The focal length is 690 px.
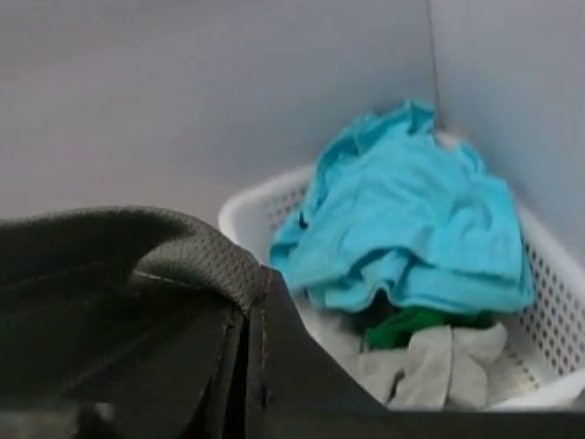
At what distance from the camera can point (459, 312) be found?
58.0cm

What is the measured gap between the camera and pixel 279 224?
0.749m

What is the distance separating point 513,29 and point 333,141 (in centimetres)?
23.6

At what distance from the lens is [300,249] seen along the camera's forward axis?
2.263 ft

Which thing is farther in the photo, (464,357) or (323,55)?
(323,55)

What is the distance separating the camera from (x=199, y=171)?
0.706 meters

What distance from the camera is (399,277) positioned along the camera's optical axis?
58.7cm

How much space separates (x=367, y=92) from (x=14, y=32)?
34.1 cm

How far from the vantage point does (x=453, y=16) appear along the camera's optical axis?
62.8 cm

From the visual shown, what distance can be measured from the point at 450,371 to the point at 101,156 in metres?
0.375

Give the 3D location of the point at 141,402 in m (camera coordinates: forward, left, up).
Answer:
(0.079, 0.017, -0.021)

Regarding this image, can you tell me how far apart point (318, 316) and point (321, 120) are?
0.657ft

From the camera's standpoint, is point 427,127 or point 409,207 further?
point 427,127

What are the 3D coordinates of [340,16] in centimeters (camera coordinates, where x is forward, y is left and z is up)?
(65.2, -4.6, 19.2)

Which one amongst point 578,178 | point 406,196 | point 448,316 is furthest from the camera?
point 406,196

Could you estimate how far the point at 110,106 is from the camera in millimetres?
634

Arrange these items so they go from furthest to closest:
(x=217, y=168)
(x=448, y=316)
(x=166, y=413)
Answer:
(x=217, y=168)
(x=448, y=316)
(x=166, y=413)

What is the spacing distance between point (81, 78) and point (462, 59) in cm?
34.9

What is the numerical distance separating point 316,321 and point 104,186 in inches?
9.85

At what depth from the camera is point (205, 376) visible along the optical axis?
0.290ft

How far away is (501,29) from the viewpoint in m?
0.554

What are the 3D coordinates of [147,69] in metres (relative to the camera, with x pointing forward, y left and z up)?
(0.624, 0.132, 0.136)

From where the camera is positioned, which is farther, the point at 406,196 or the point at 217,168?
the point at 217,168
